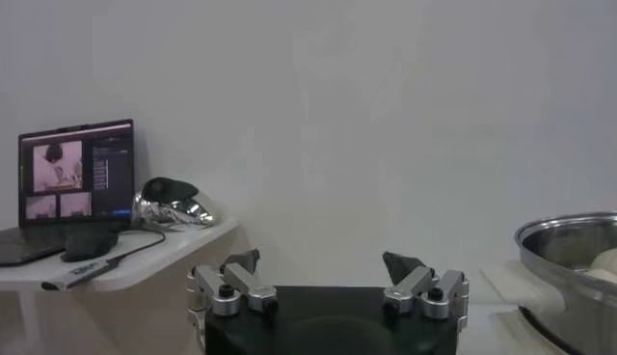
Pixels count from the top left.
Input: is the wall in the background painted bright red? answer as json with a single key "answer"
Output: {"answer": "no"}
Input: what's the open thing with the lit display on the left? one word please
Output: laptop
Input: Determine whether the point at [565, 158] is positioned at a distance of less than 0.3 m from the camera. Answer in JSON.
Output: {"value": false}
Input: If I'm looking through this camera, how far away is the laptop screen at pixel [76, 180] (m)? Answer in JSON.
Output: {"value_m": 0.786}
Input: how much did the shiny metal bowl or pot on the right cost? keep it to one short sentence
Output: i can't tell its price from a photo.
